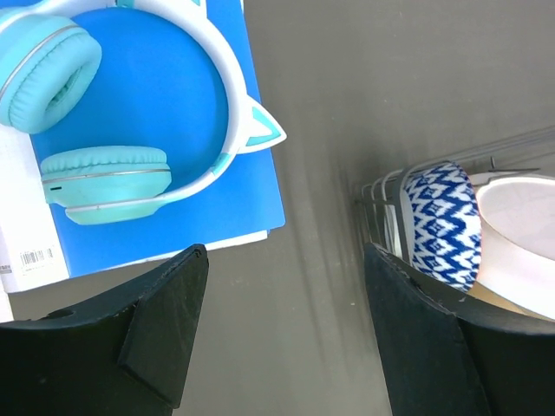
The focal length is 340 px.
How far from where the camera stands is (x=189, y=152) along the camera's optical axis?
31.3 centimetres

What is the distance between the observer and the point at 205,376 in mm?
336

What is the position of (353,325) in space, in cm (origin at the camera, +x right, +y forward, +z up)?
(7.9, 37.4, -12.9)

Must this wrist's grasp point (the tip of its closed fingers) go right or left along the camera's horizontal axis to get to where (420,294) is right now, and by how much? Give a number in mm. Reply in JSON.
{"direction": "right", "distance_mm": 35}

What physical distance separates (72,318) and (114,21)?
0.983 ft

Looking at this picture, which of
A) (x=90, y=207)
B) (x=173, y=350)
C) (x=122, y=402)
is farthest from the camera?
(x=90, y=207)

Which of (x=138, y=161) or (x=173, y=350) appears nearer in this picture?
(x=173, y=350)

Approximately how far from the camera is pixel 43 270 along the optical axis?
0.283m

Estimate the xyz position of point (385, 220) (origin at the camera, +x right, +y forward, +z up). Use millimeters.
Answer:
(94, 308, -11)

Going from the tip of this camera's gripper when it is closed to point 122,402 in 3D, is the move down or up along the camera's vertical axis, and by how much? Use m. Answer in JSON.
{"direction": "down", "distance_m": 0.025}

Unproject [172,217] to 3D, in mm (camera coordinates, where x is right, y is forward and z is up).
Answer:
(-101, 313, -9)

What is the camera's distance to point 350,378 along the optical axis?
37.9 cm

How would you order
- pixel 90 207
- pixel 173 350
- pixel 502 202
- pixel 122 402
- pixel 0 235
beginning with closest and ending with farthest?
pixel 122 402
pixel 173 350
pixel 90 207
pixel 0 235
pixel 502 202

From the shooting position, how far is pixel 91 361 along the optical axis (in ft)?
0.205

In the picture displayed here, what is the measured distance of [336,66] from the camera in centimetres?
35.0

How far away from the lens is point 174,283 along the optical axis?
4.22 inches

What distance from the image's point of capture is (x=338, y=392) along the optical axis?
376mm

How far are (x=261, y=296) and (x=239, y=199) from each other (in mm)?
102

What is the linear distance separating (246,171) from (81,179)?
0.473 feet

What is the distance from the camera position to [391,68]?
0.365 meters

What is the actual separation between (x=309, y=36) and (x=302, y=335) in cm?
31.0

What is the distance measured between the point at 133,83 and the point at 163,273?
0.249 metres

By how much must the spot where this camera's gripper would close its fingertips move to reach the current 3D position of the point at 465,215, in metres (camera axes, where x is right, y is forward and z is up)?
(0.135, 0.101, 0.014)

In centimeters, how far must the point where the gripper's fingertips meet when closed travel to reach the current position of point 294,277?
21.0

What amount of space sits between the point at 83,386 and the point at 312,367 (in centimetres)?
33.9

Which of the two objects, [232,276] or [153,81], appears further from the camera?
[232,276]

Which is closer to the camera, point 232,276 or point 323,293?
point 232,276
